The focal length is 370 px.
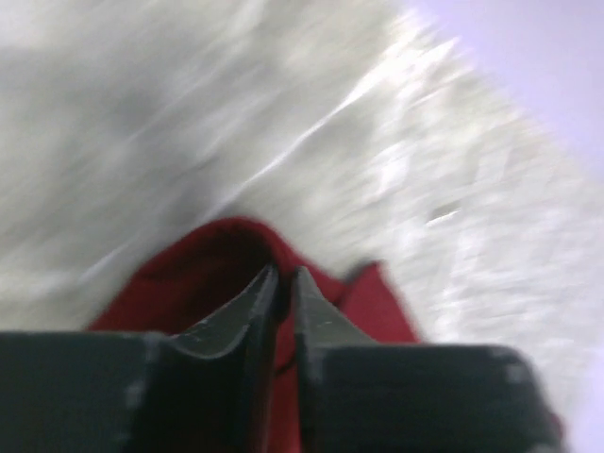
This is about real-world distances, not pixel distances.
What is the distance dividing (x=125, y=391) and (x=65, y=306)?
11.8cm

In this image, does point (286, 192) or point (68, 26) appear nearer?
point (68, 26)

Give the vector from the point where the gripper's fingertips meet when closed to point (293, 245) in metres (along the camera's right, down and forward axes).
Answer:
(0.003, -0.009, 0.030)

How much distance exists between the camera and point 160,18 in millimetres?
121

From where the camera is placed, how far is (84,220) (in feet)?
0.415

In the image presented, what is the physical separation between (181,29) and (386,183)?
0.124m

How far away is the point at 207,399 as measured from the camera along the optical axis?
0.179 ft

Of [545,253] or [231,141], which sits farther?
[545,253]

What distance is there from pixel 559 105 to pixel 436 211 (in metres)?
0.141

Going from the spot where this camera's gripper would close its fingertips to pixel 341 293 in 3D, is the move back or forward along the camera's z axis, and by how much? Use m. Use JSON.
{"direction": "forward", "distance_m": 0.053}

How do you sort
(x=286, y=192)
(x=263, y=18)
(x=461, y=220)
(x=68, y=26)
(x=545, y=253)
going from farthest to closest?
(x=545, y=253) > (x=461, y=220) > (x=286, y=192) > (x=263, y=18) > (x=68, y=26)

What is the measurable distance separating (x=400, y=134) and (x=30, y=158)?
16.3 cm

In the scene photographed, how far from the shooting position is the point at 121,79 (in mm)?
120

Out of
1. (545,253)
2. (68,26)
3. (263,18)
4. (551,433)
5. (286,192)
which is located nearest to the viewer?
(551,433)

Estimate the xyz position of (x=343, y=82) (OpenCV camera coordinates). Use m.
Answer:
(0.019, -0.066, 0.167)

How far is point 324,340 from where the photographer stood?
76mm

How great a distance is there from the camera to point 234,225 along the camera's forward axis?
0.497ft

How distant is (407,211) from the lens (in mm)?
218

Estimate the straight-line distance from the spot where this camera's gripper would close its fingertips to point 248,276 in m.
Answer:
0.026

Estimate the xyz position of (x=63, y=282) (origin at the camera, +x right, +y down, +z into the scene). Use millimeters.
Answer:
(-83, 19, 129)

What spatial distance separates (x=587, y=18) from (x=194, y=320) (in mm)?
315

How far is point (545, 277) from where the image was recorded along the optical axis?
363mm

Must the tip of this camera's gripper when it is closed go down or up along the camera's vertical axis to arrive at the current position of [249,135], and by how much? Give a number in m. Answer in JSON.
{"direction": "up", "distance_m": 0.056}

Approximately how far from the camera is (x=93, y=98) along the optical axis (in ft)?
0.385

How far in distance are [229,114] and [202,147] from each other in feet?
0.055

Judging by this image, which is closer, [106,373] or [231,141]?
[106,373]

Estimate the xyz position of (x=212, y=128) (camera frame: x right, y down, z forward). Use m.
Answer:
(-0.034, -0.038, 0.141)
